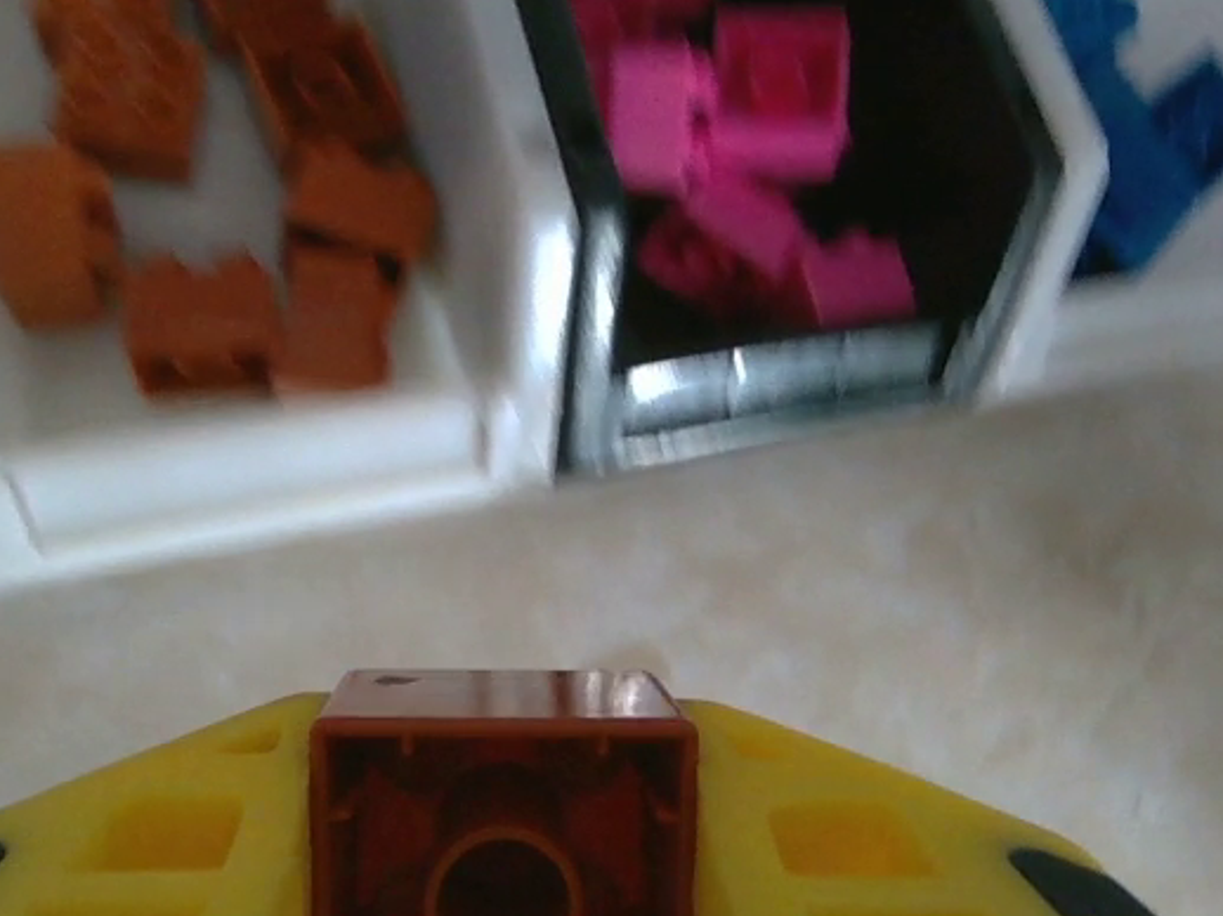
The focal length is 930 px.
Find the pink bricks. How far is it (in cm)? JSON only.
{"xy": [735, 121], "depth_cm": 23.0}
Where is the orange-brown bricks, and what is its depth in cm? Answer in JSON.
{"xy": [135, 93], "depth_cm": 21.9}
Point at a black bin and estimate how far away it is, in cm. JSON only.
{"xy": [770, 416], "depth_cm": 22.4}
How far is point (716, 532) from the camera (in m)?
0.247
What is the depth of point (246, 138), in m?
0.245
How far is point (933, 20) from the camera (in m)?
0.225
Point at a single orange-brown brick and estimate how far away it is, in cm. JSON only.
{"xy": [504, 784], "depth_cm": 7.7}
